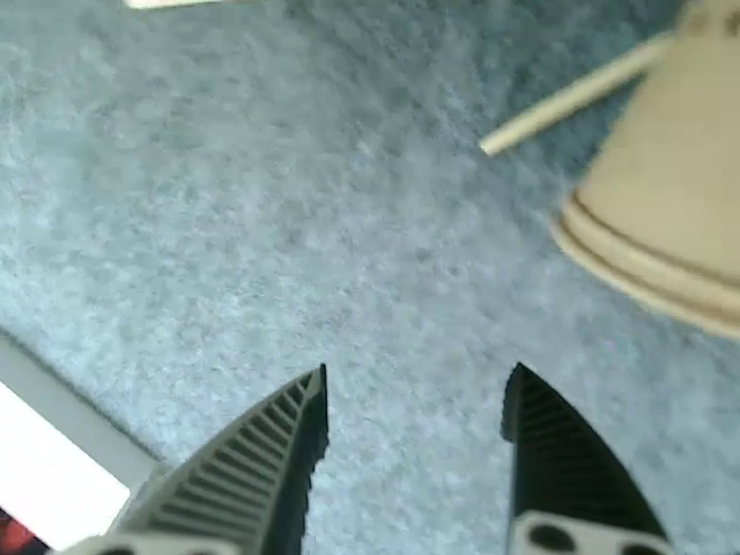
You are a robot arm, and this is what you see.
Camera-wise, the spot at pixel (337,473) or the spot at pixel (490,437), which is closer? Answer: The spot at pixel (490,437) is in front.
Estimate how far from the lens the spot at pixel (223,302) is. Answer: Its depth is about 227 mm.
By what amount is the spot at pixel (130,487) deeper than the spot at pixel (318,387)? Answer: Depth difference is 160 mm.
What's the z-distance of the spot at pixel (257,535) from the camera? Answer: Estimated at 77 mm.
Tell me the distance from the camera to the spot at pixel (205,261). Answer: About 219 mm from the camera.
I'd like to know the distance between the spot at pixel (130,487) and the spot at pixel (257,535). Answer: Somewhere around 240 mm.
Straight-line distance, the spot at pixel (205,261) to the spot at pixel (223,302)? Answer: It comes to 20 mm.
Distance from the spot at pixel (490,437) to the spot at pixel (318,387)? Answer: It's about 120 mm.
